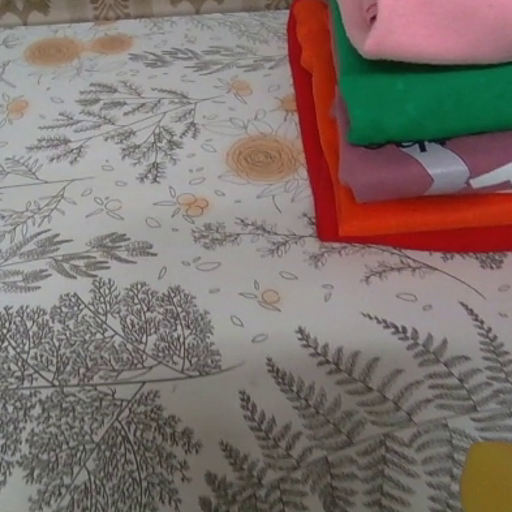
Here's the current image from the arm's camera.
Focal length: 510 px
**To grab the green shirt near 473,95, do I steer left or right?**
Right, as far as I can tell.

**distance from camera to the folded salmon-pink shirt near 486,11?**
I'd estimate 6.6 in.

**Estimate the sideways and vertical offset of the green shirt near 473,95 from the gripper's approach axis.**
Move 4.0 in right and 2.1 in up.

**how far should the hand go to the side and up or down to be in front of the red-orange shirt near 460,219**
Jog 4.2 in right and 0.2 in up.

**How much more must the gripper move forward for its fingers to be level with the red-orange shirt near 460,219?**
About 5.1 in.

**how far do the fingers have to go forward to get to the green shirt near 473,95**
Roughly 5.2 in.

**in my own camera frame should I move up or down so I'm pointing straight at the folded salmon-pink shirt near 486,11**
It's up.

